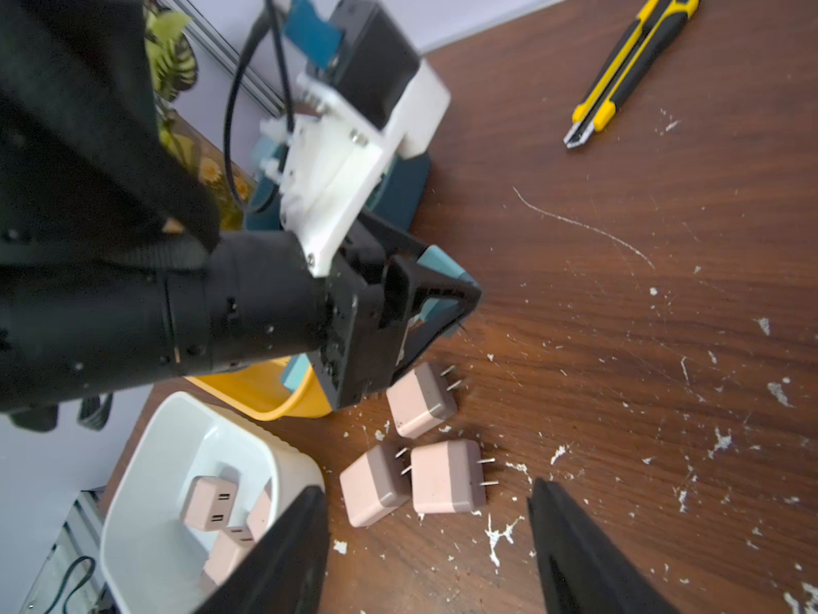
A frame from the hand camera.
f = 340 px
Edge to edge, the loose pink plugs spans 5.0 cm.
In this image, the depth of the loose pink plugs is roughly 23.6 cm.
